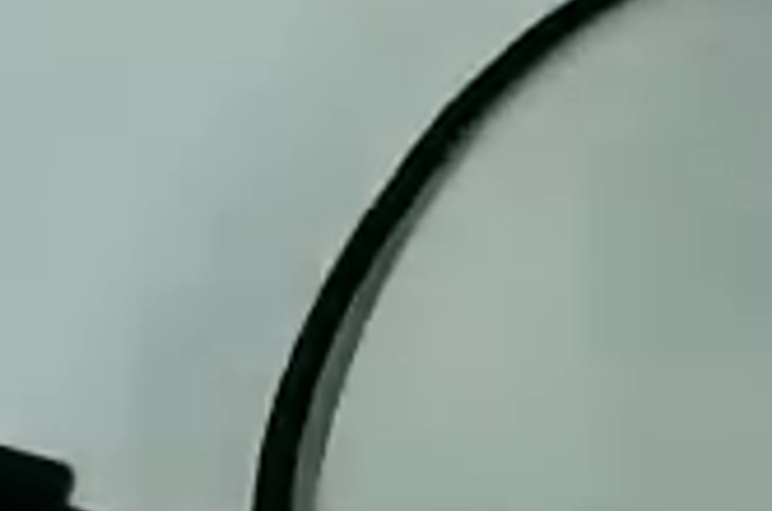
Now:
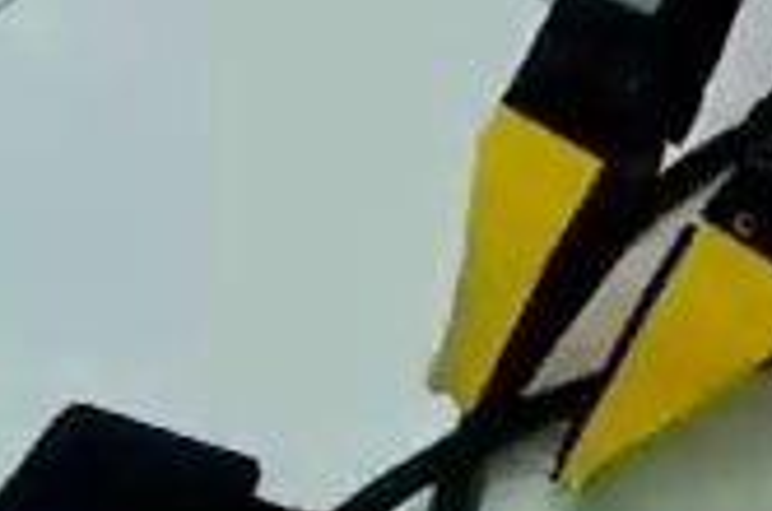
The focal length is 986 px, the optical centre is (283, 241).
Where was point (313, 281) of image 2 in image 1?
[128, 259]
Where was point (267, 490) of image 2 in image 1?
[80, 498]
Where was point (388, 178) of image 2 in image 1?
[202, 130]
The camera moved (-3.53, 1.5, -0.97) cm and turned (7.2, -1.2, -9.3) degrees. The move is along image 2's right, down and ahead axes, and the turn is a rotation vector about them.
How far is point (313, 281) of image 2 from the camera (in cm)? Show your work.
In image 1: (128, 259)
Lens distortion: small
Corrected for the turn = (128, 259) rotated by (-7.2, 1.2, 9.3) degrees = (137, 359)
Disparity in x = 137 − 313 = -176 px
Pixels from centre = 137 − 283 = -146 px
Depth = (focal length × move right − pixels from centre × move ahead) ÷ disparity = (986 × (-3.53) − (-146) × (-0.97)) ÷ (-176) = (-3480.58 − 141.62) ÷ (-176) = -3622.2 ÷ (-176) = 20.6 cm
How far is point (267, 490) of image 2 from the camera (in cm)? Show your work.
In image 1: (80, 498)
Lens distortion: too large to triangulate
Depth by eye ≈ 16.5 cm
